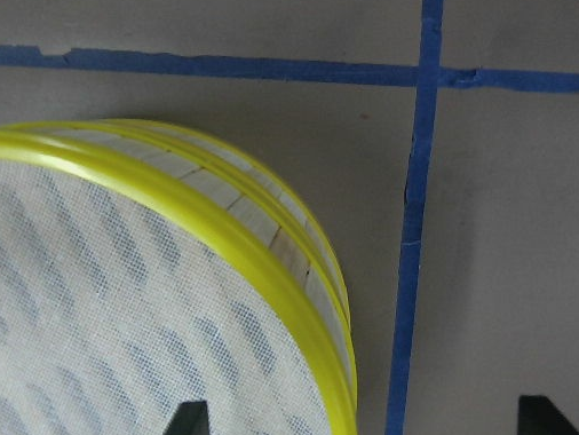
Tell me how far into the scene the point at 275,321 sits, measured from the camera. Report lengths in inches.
I'd estimate 7.3in.
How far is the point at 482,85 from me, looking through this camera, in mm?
Depth: 252mm.
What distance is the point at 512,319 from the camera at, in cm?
It's about 27.5cm away.
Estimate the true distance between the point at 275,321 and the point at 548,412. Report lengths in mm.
My estimate is 91mm.
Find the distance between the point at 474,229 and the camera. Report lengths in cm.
Close to 26.7cm.
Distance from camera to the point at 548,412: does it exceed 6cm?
yep
